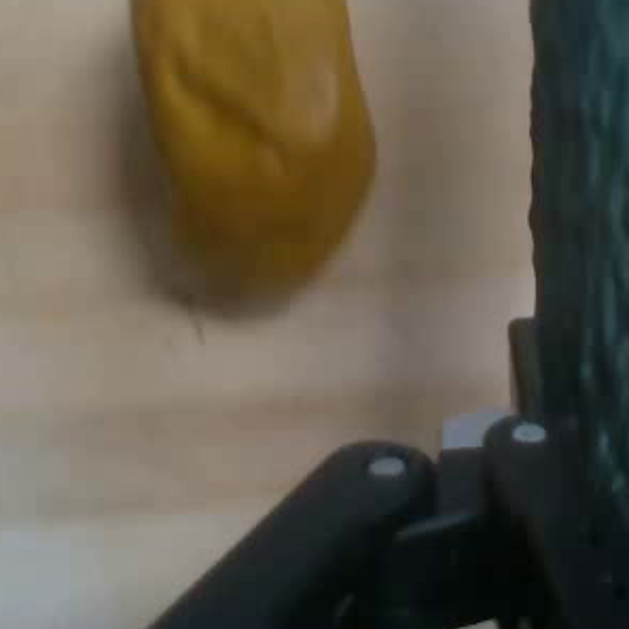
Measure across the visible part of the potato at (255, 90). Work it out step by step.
Actual span ≈ 4.7 cm
Edges: (147, 111), (357, 72)
Apparent span = √((357 - 147)² + (111 - 72)²) = 214 px
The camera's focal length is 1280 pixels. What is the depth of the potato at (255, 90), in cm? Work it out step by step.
Depth = focal length × actual span / apparent span = 1280 × 4.7 / 214 = 28.1 cm
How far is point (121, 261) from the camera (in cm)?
31.0
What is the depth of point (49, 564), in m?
0.291
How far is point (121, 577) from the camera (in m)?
0.290
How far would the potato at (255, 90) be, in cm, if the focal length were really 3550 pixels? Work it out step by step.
Depth = focal length × actual span / apparent span = 3550 × 4.7 / 214 = 78.0 cm
